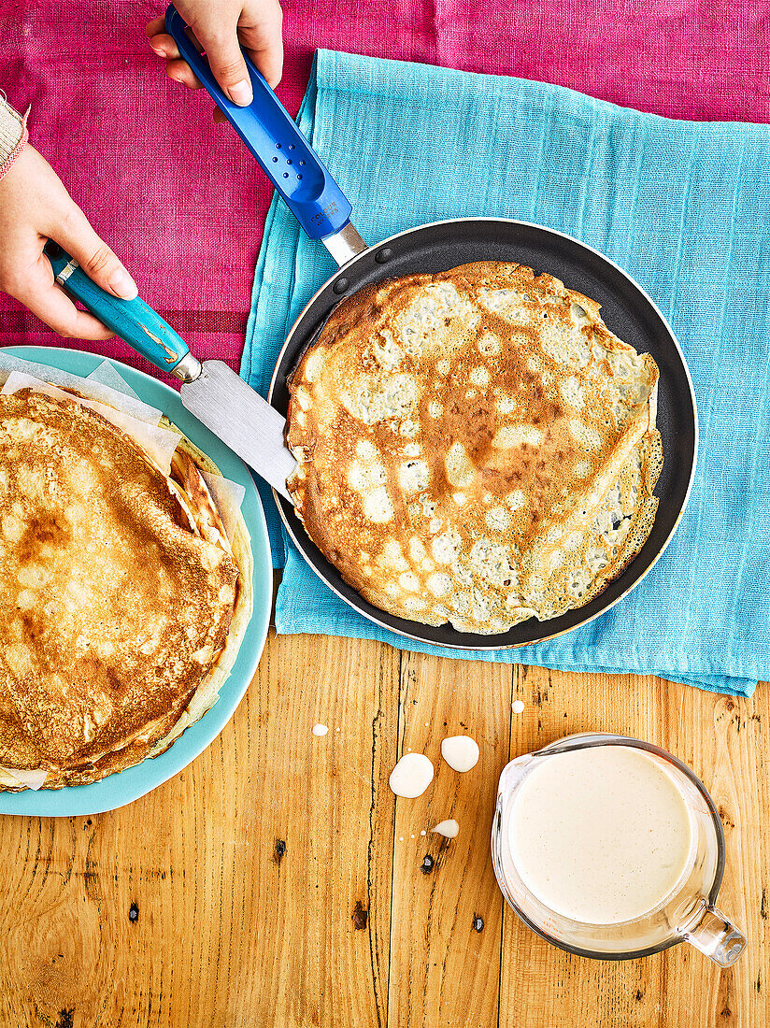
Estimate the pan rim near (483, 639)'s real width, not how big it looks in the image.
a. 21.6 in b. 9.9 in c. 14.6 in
b
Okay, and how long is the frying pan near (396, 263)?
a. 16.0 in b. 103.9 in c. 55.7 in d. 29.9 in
a
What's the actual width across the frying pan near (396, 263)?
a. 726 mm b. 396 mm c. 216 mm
c
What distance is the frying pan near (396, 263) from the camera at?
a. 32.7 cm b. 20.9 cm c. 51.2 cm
c
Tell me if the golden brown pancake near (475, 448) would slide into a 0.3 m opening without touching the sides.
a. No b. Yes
b
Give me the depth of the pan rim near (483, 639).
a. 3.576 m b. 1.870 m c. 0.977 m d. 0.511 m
d
